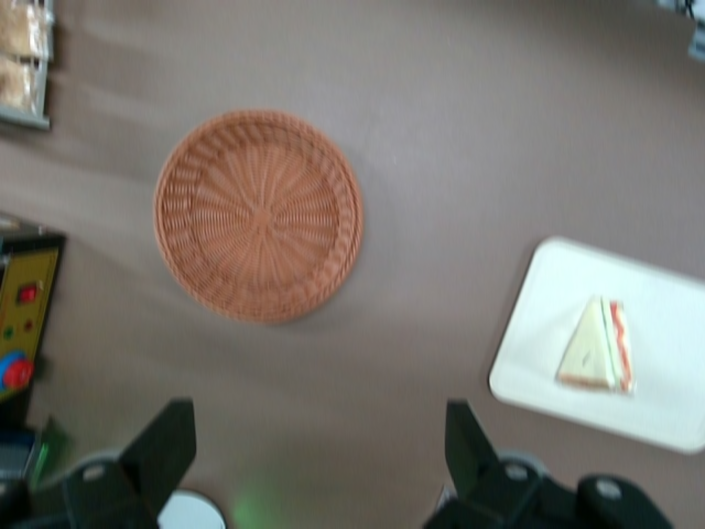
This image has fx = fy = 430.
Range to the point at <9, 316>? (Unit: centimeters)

about 57.8 cm

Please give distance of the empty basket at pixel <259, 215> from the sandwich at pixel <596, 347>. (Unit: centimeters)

about 52.6 cm

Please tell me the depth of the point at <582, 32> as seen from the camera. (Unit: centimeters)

about 60.3 cm

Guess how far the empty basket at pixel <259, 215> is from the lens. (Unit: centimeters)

about 63.3 cm

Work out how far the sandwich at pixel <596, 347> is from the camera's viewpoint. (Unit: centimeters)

about 61.1 cm

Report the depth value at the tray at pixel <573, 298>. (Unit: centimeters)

about 65.8 cm

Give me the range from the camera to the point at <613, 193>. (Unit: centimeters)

about 63.5 cm

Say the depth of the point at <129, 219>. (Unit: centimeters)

about 64.8 cm

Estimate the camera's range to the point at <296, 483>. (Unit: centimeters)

about 71.1 cm

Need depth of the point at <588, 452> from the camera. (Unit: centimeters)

about 69.8 cm

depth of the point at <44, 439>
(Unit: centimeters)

about 70.2 cm

